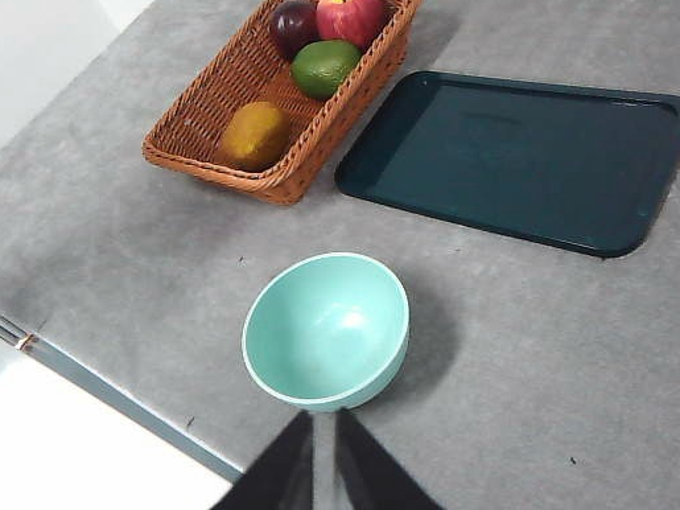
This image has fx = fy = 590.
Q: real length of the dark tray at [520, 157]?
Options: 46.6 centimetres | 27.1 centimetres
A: 27.1 centimetres
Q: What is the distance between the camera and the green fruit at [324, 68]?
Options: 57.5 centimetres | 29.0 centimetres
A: 57.5 centimetres
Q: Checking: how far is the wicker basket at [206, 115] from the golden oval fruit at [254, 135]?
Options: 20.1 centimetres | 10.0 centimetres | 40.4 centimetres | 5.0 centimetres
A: 10.0 centimetres
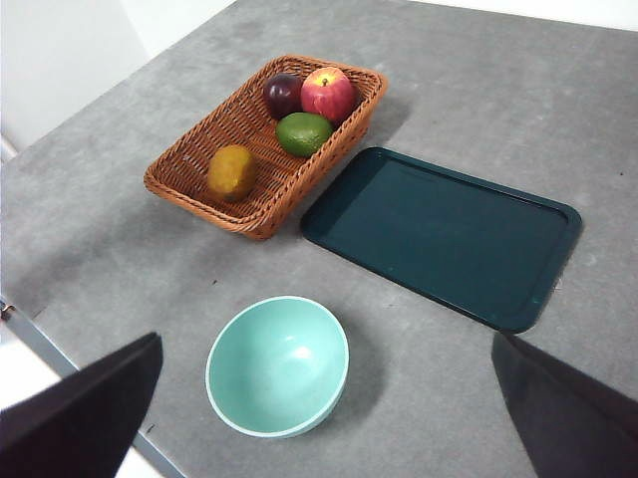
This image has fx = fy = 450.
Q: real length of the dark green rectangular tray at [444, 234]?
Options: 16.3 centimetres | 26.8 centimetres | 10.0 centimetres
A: 26.8 centimetres
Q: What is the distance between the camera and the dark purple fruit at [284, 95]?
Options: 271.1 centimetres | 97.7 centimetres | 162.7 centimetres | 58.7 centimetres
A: 58.7 centimetres
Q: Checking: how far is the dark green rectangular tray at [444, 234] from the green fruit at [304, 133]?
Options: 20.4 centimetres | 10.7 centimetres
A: 20.4 centimetres
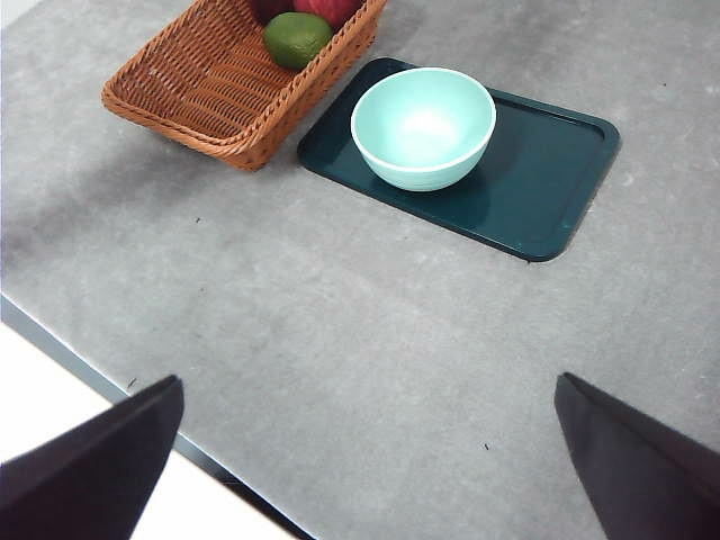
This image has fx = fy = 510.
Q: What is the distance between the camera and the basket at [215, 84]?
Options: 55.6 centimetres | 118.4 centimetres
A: 55.6 centimetres
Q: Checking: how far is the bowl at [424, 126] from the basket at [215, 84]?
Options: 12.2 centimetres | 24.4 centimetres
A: 24.4 centimetres
